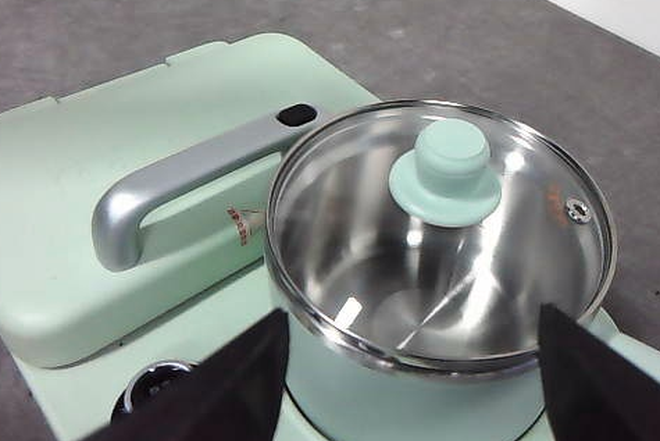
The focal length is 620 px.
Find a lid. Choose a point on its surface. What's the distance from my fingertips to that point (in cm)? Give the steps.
Where the fingertips would meet: pixel (417, 328), depth ~ 12.3 cm
Lid: pixel (495, 207), depth ~ 27.0 cm
Ahead = object depth - fingertip depth = 27.0 - 12.3 = 14.7 cm
Right of the fingertips ~ 3.5 cm
Down from the fingertips ~ -1.6 cm
Distance = sqrt(ahead**2 + right**2 + down**2) = sqrt(14.7**2 + 3.5**2 + (-1.6)**2) = 15.2 cm
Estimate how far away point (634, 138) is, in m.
0.579
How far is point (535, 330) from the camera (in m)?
0.286
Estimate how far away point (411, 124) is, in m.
0.334
